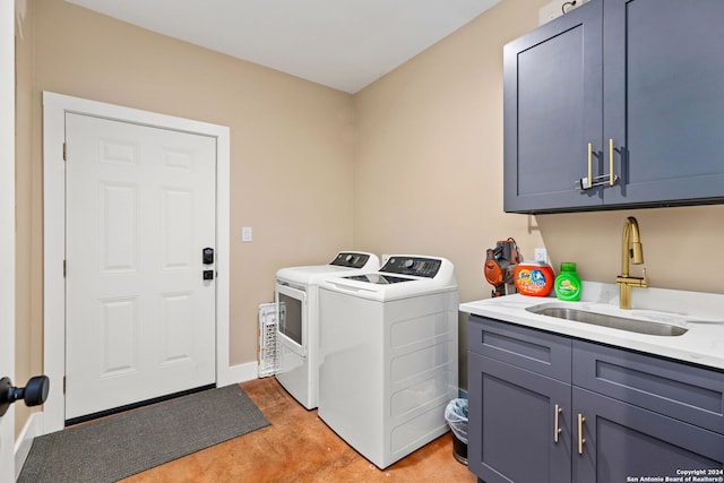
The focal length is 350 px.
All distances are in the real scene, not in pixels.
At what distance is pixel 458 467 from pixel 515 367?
0.76 meters

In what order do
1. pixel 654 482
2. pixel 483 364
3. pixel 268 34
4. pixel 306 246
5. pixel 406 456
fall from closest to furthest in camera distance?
pixel 654 482, pixel 483 364, pixel 406 456, pixel 268 34, pixel 306 246

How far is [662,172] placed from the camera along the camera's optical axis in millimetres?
1299

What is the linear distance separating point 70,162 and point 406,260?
7.40 feet

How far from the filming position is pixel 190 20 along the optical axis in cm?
235

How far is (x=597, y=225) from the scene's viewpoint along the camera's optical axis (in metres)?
1.76

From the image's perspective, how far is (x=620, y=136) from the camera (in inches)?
54.9

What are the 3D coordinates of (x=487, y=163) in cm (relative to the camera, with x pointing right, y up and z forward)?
(82, 51, 227)

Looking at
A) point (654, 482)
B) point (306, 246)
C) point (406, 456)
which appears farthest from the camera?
point (306, 246)

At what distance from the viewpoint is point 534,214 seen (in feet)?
6.48

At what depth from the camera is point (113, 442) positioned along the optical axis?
6.60ft

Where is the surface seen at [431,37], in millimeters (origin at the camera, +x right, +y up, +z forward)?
(509, 1489, 2537)

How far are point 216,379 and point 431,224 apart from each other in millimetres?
2080

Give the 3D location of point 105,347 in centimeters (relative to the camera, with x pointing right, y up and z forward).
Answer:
(-172, -71, 232)

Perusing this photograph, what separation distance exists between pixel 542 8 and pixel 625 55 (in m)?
0.81

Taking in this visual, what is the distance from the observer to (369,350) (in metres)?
1.85

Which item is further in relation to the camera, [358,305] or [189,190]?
[189,190]

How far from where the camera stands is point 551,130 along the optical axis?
1.62 m

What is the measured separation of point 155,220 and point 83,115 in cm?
77

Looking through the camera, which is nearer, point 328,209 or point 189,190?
point 189,190

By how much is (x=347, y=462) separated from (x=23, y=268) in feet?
6.81

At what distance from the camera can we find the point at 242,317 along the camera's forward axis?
2.87 meters
